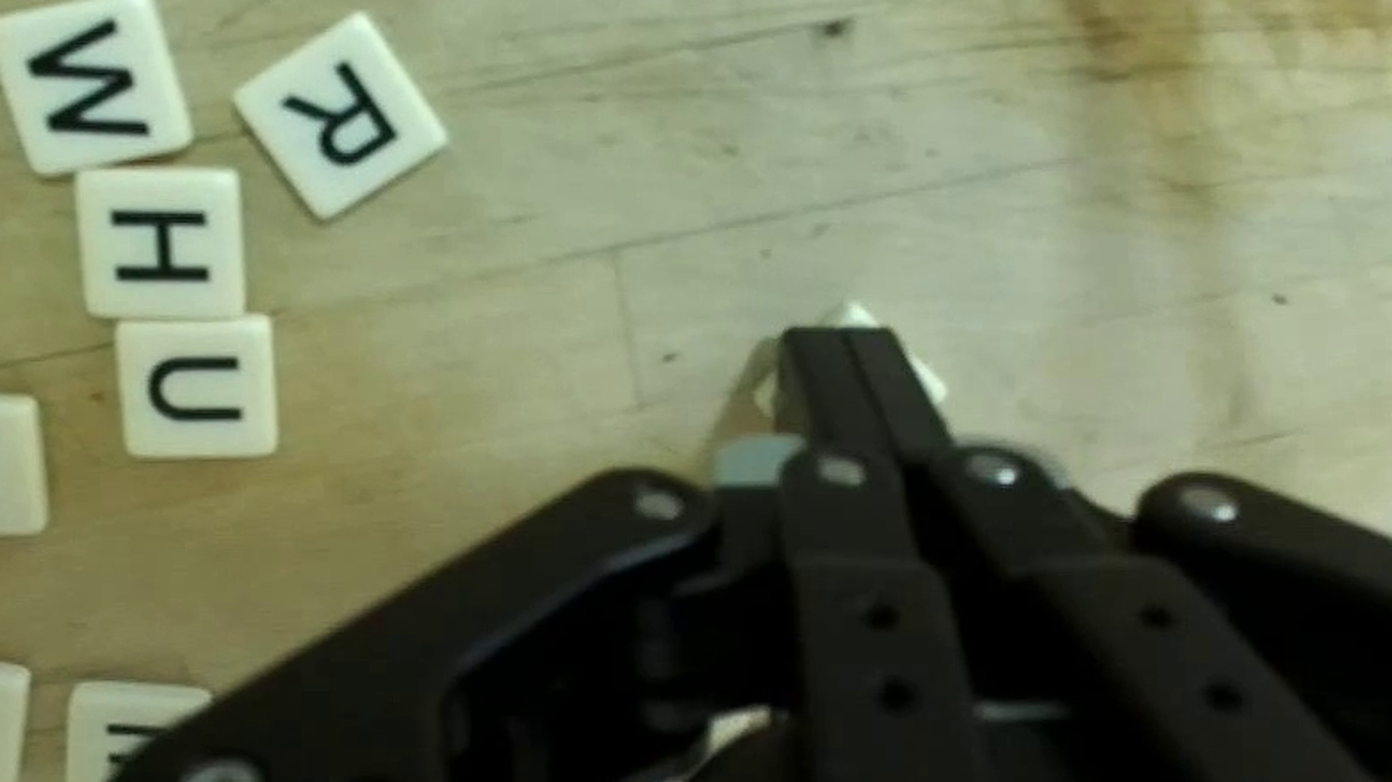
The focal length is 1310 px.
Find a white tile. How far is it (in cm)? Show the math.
Pixel: (344, 123)
Edges: (296, 51), (385, 185)
Size in pixels = sqrt((385 - 296)**2 + (185 - 51)**2) = 161 px
Real size ~ 1.8 cm
Depth = focal length * real size / size in pixels = 1310 * 1.8 / 161 = 14.6 cm
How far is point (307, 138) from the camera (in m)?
0.15
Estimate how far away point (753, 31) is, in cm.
15.9
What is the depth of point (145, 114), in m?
0.15
